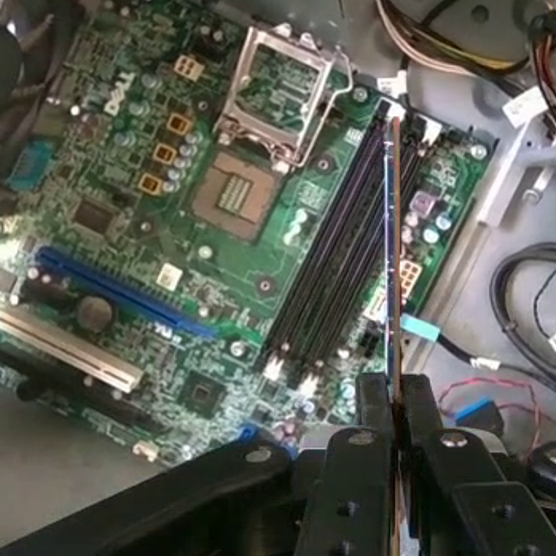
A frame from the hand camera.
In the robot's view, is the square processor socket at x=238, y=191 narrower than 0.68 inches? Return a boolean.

False

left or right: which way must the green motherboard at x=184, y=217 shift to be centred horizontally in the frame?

right

